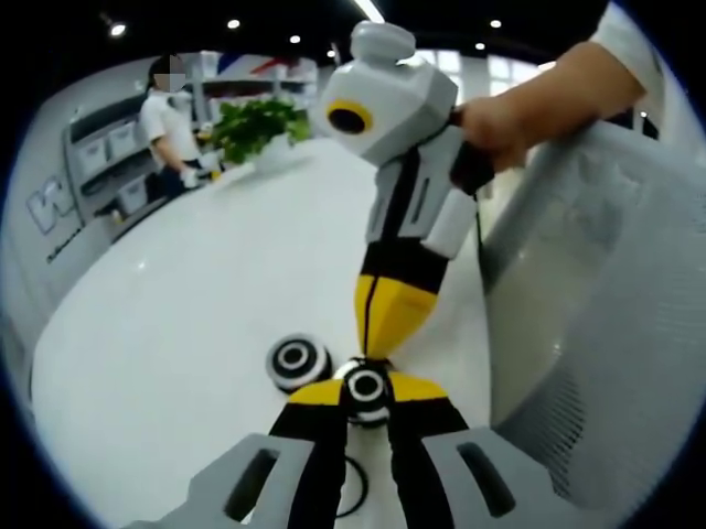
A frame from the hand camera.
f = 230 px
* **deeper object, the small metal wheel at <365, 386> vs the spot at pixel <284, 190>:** The spot at pixel <284, 190>.
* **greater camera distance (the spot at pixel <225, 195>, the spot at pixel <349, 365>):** The spot at pixel <225, 195>.
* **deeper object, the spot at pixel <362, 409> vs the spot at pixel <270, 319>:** The spot at pixel <270, 319>.
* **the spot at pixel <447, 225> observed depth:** 10.0 centimetres.
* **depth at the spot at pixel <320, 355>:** 14.4 centimetres.
